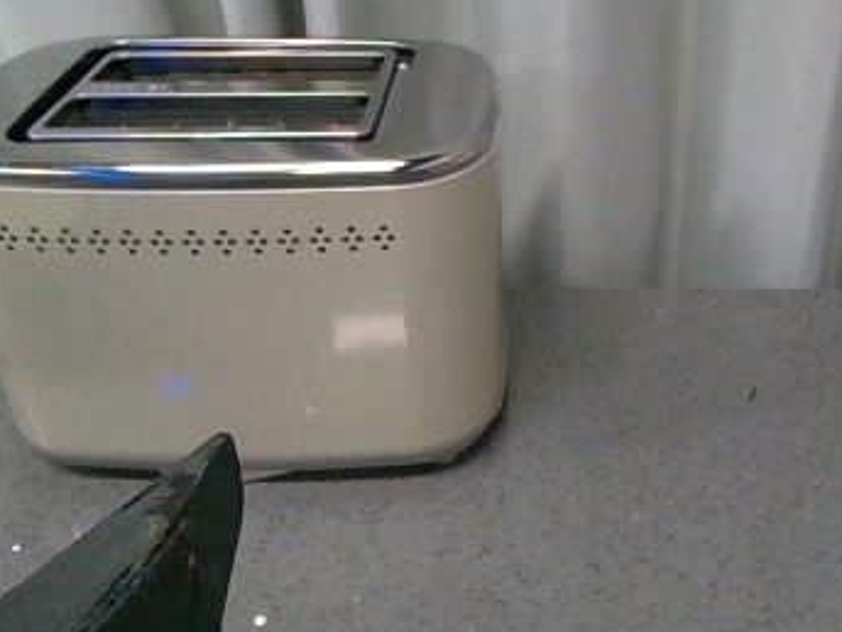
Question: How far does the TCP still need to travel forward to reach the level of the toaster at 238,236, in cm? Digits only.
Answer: 27.7

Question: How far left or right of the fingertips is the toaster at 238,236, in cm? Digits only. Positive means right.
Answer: -13.6

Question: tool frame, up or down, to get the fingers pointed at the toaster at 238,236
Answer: down

